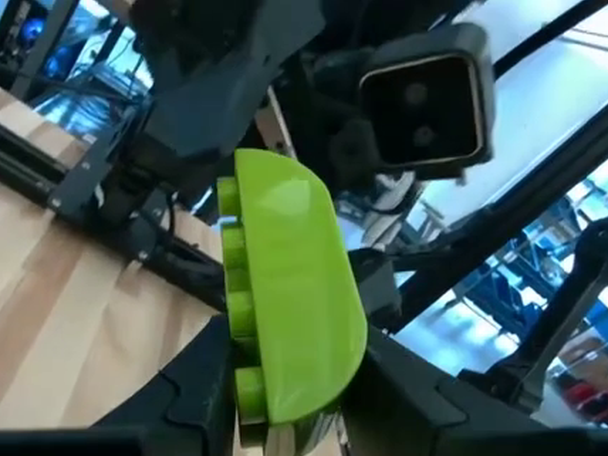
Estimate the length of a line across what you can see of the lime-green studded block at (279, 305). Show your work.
Physical size ≈ 2.4 cm
Edge pixels: (229, 311), (358, 298)
Apparent size = √((358 − 229)² + (311 − 298)²) = 130 px
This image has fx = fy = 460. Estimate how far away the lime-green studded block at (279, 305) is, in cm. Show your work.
Distance = focal length × physical size / apparent size = 460 × 2.4 / 130 = 8.5 cm
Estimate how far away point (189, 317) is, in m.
0.536
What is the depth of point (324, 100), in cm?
18.6
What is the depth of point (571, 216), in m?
4.404
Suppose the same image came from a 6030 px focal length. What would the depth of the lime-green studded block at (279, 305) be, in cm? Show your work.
Distance = focal length × physical size / apparent size = 6030 × 2.4 / 130 = 111.3 cm
